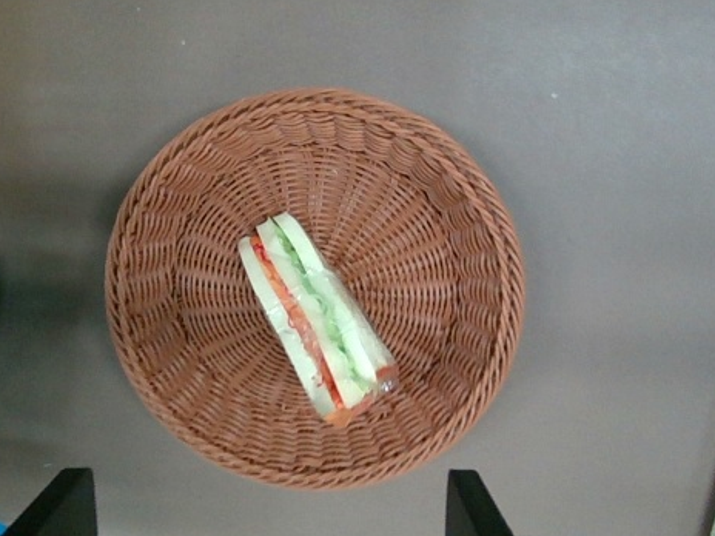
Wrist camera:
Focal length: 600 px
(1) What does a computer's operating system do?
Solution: It manages the computer's hardware and lets other programs run.
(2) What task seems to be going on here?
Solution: Picking up or placing a sandwich
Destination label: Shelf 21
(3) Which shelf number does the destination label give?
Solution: The label gives shelf 21.
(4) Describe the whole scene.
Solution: A round, reddish-brown woven basket sits on a plain grey surface, seen from above. Inside it lies a sandwich with white bread and red and green fillings, in what looks like clear wrapping. Two dark gripper fingers show at the bottom edge of the photo.
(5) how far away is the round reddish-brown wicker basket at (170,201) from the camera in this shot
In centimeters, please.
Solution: 41.5 centimeters
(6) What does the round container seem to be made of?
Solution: Woven wicker or a similar material
